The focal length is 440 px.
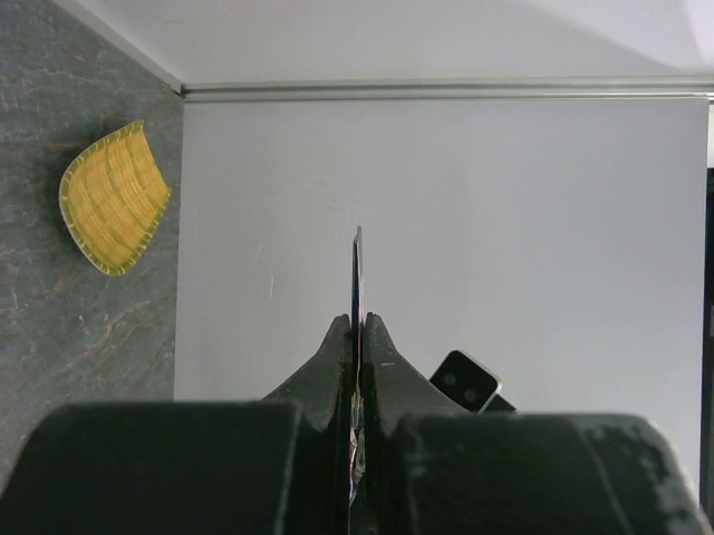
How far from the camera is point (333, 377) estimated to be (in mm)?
91

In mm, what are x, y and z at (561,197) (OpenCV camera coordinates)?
(351, -127, 770)

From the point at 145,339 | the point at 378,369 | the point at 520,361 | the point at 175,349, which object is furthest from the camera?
the point at 175,349

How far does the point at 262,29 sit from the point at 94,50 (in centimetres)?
22.5

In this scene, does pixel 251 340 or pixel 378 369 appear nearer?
pixel 378 369

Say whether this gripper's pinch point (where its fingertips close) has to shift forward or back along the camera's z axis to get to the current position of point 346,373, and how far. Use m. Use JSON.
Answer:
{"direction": "back", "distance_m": 0.055}

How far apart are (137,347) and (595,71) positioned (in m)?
0.876

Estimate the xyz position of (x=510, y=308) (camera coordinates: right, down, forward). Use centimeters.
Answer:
(26.3, 7.0, 78.2)

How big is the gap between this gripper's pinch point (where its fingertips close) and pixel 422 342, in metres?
0.669

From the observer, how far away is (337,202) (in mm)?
814

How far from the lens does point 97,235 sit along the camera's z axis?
22.74 inches

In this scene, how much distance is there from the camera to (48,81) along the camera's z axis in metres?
0.506

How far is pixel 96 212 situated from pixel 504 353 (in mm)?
684

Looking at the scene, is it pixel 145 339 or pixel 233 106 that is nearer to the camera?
pixel 145 339

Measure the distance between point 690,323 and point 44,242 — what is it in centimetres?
97.4

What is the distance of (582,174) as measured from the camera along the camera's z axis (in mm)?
765

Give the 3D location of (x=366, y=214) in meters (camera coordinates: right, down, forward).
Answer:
(0.006, -0.101, 0.808)

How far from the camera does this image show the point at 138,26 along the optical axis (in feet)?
2.013

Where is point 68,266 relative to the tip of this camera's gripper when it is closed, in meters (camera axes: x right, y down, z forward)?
(-0.372, -0.022, 0.399)

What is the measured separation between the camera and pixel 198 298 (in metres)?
0.832

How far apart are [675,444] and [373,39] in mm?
832

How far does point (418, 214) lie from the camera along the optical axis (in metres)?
0.799

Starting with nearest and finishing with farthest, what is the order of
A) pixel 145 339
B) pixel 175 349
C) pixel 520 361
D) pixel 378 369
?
pixel 378 369 < pixel 145 339 < pixel 520 361 < pixel 175 349

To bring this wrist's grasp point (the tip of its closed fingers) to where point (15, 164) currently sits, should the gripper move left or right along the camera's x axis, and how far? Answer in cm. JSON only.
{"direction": "left", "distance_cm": 37.7}

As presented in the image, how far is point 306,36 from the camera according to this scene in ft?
2.082

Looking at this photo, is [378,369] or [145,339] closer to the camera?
[378,369]

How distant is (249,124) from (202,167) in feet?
0.403
